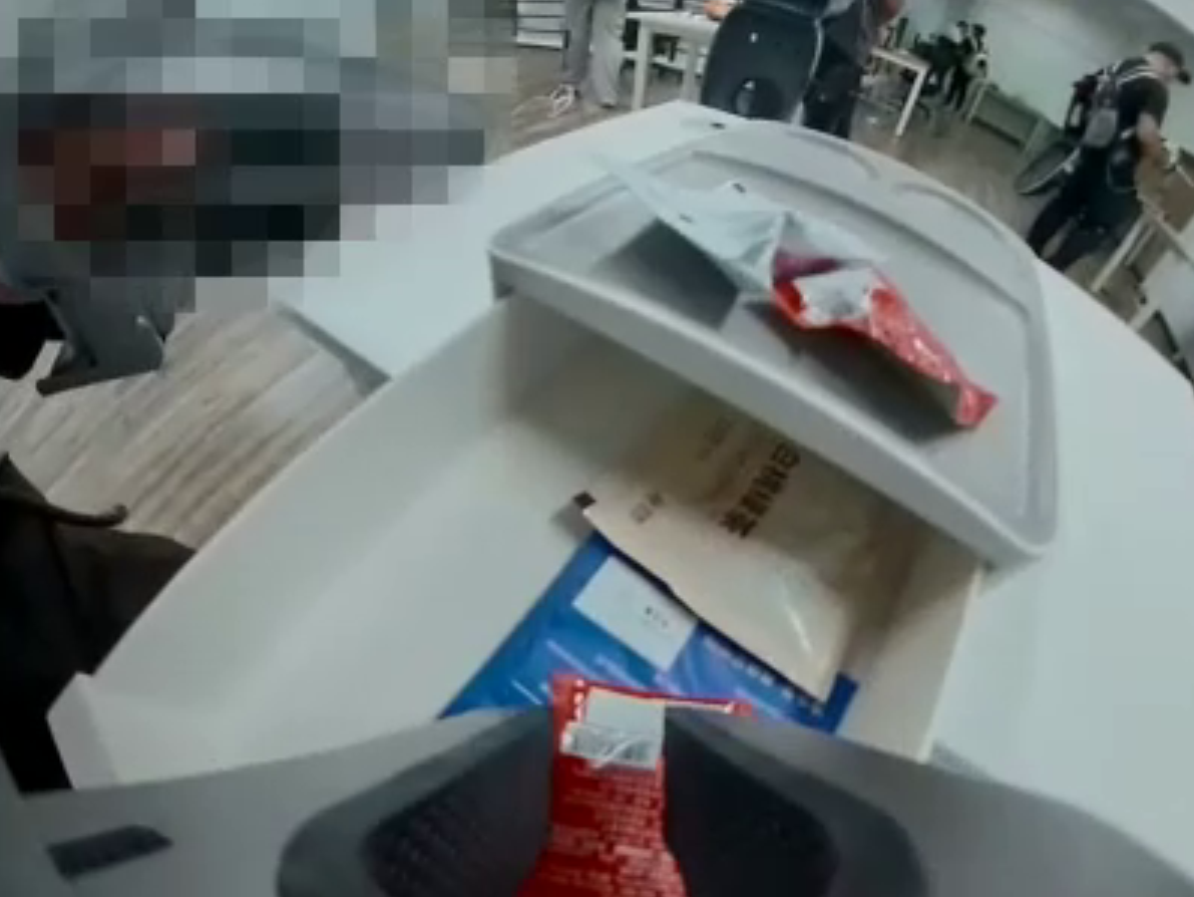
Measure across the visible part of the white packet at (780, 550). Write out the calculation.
Actual size ~ 10.2 cm
Edge pixels: (638, 451), (870, 613)
Apparent size = sqrt((870 - 638)**2 + (613 - 451)**2) = 283 px
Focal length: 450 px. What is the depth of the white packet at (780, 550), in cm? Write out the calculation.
Distance from the camera = focal length * actual size / apparent size = 450 * 10.2 / 283 = 16.2 cm
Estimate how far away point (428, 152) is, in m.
0.104
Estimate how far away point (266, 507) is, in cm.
10.4
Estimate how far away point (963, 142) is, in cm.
348.7
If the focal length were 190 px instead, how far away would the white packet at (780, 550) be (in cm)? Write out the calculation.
Distance from the camera = focal length * actual size / apparent size = 190 * 10.2 / 283 = 6.8 cm
